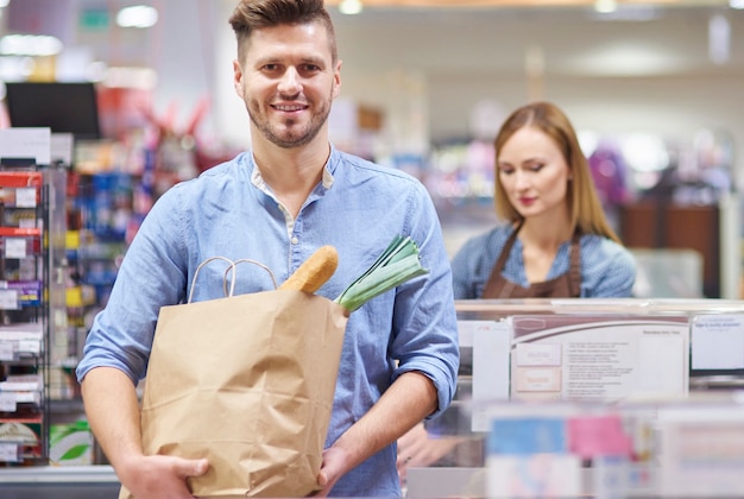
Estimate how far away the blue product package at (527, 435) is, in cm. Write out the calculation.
Opposite edges: (488, 437), (565, 434)
True span ~ 8.5 cm
Span in pixels = sqrt((565 - 488)**2 + (437 - 434)**2) = 77 px
Focal length ~ 1110 px
Depth = focal length * true span / span in pixels = 1110 * 8.5 / 77 = 122.5 cm
